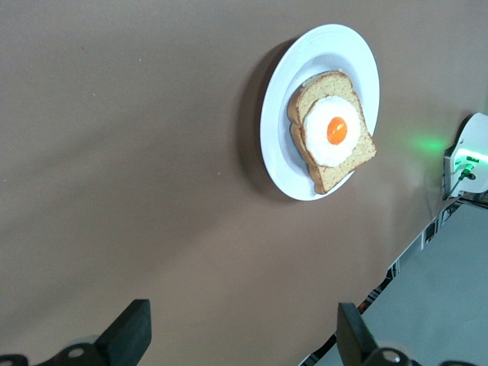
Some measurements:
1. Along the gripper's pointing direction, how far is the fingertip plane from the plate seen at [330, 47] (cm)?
23 cm
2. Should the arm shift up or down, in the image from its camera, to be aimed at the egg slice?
up
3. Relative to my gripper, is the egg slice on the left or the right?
right
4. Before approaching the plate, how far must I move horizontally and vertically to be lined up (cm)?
9 cm right, 22 cm up
